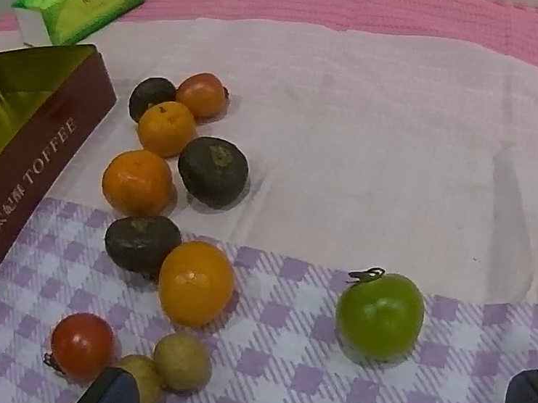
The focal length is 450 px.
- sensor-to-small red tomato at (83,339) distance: 17.5 centimetres.
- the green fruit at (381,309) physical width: 3.6 centimetres.
